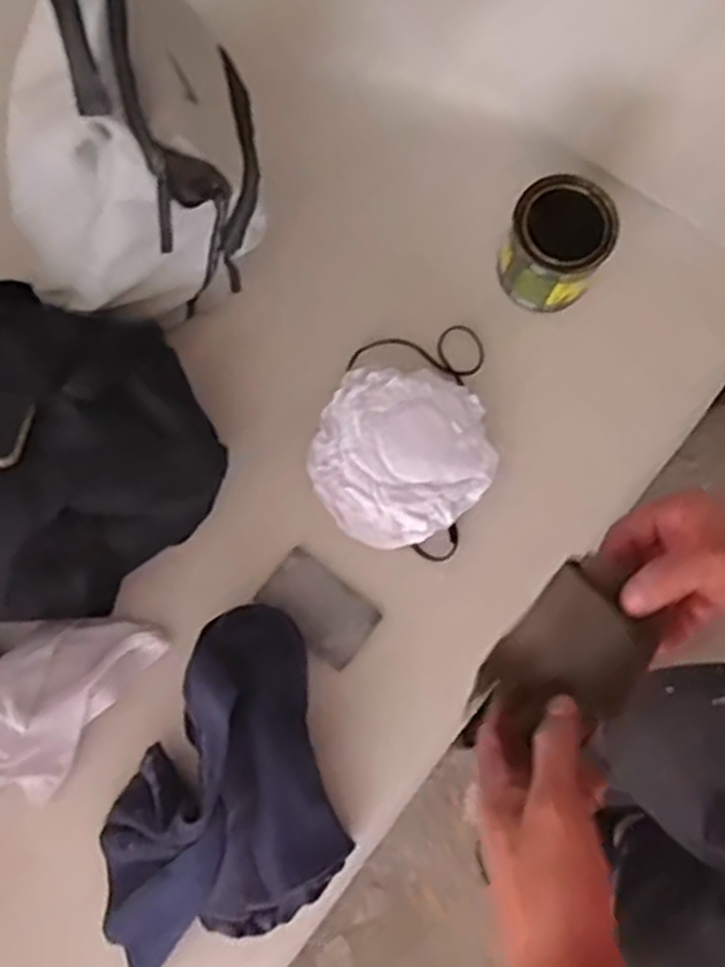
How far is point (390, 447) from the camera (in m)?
0.872
